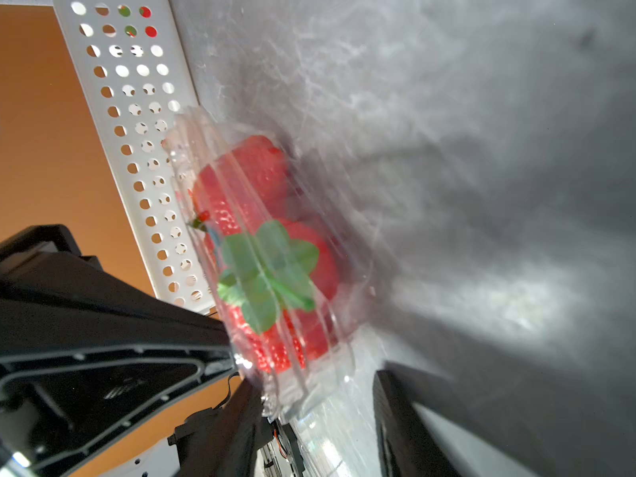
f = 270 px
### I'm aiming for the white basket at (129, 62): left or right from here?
left

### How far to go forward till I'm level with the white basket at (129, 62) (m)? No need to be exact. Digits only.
0.20

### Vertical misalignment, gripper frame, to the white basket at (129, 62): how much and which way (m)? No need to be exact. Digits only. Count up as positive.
0.11

